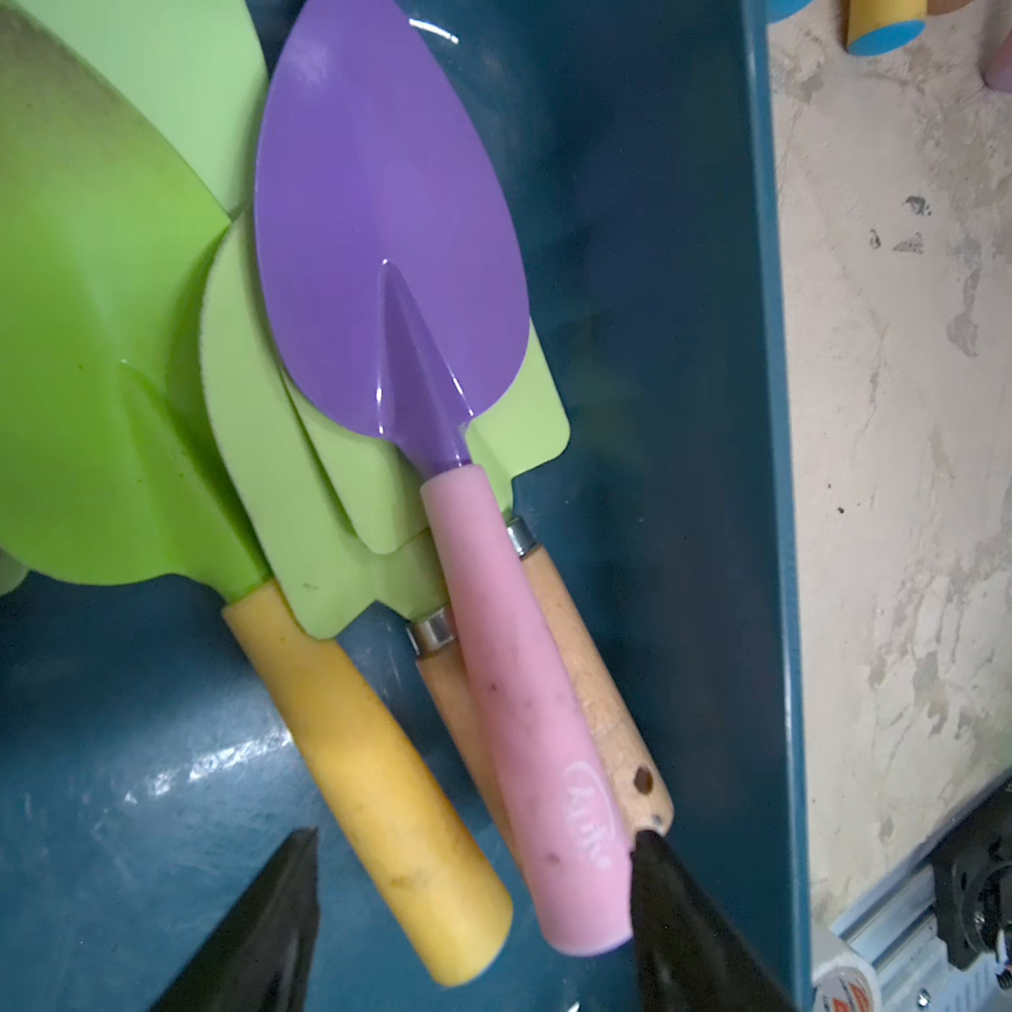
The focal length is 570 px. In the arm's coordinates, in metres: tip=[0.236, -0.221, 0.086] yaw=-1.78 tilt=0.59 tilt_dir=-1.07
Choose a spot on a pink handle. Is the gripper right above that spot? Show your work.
Pink handle: pixel (562, 806)
Spot straight below the gripper: (372, 664)
Gap right in the picture ~ 0.027 m
Gap up in the picture ~ -0.018 m
Picture right, in the arm's axes = (cos(yaw), sin(yaw)) = (cos(-1.78), sin(-1.78)) = (-0.208, -0.978)
Picture up, in the arm's axes = (-sin(yaw), cos(yaw)) = (0.978, -0.208)
Move = gap right * picture right + gap up * picture up = 0.027 * (-0.208, -0.978) + (-0.018) * (0.978, -0.208) = (-0.023, -0.023) m
New position = tip + move = (0.236, -0.221) + (-0.023, -0.023) = (0.213, -0.244) m
Distance to move = sqrt((-0.023)**2 + (-0.023)**2) = 0.033 m
Lined up (within 0.02 m)? 0.033 >= 0.02, so no
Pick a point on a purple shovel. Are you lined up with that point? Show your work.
Purple shovel: pixel (393, 276)
Spot straight below the gripper: (372, 664)
Gap right in the picture ~ 0.004 m
Gap up in the picture ~ 0.094 m
Picture right, in the arm's axes = (cos(yaw), sin(yaw)) = (cos(-1.78), sin(-1.78)) = (-0.208, -0.978)
Picture up, in the arm's axes = (-sin(yaw), cos(yaw)) = (0.978, -0.208)
Move = gap right * picture right + gap up * picture up = 0.004 * (-0.208, -0.978) + 0.094 * (0.978, -0.208) = (0.091, -0.023) m
New position = tip + move = (0.236, -0.221) + (0.091, -0.023) = (0.327, -0.244) m
Distance to move = sqrt(0.091**2 + (-0.023)**2) = 0.094 m
Lined up (within 0.02 m)? 0.094 >= 0.02, so no
